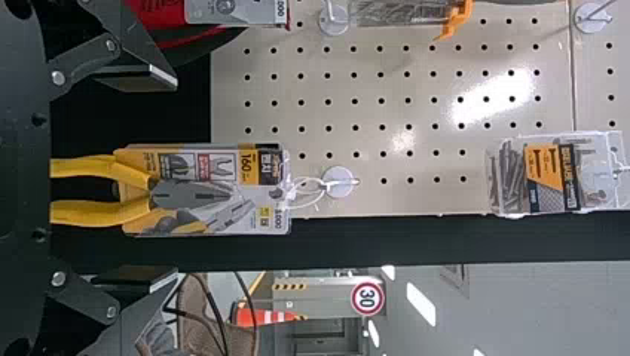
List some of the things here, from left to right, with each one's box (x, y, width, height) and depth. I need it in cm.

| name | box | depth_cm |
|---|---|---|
| yellow pliers | [51, 156, 181, 71] | 25.0 |
| metal pegboard hook | [318, 0, 31, 36] | 33.5 |
| round speed limit sign | [351, 282, 34, 34] | 427.4 |
| clear plastic package | [486, 131, 144, 87] | 25.3 |

